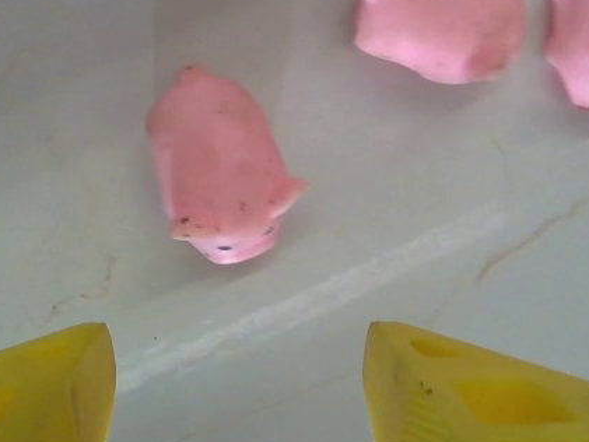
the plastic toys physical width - 0.030 m.
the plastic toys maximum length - 0.046 m.
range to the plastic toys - 0.124 m.
